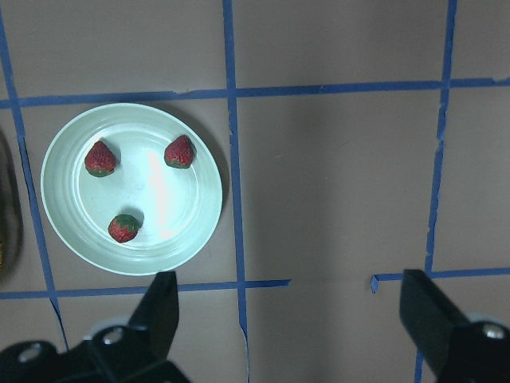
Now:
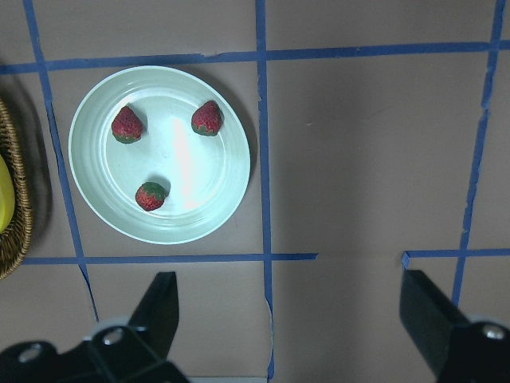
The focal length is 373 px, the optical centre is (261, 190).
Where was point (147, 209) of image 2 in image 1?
[121, 241]
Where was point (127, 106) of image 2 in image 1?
[101, 141]
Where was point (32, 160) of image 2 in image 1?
[3, 194]
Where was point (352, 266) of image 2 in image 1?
[324, 291]
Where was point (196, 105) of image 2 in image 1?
[169, 140]
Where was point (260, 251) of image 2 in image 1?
[234, 279]
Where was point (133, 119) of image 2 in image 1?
[106, 153]
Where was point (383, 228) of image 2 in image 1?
[352, 254]
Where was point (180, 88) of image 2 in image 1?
[153, 124]
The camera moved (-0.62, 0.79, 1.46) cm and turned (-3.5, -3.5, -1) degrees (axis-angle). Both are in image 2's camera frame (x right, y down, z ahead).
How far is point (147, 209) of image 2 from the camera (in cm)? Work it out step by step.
Same point in image 1: (121, 241)
Lens distortion: small
Without the rotation = (121, 241) rotated by (3.5, 3.5, 1) degrees = (147, 215)
Disparity in y = 215 - 209 = 6 px, too small to triangulate
Depth by eye: about 41.6 cm
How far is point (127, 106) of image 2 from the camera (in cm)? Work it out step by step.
Same point in image 1: (101, 141)
Lens distortion: small
Without the rotation = (101, 141) rotated by (3.5, 3.5, 1) degrees = (127, 116)
Disparity in y = 116 - 106 = 10 px
Pixels from centre = 116 - 190 = -74 px
Depth = (focal length * move down - pixels from centre * move ahead) / disparity = (373 * 0.79 - (-74) * 1.46) / 10 = (294.67 - (-108.04)) / 10 = 402.71 / 10 = 40.3 cm
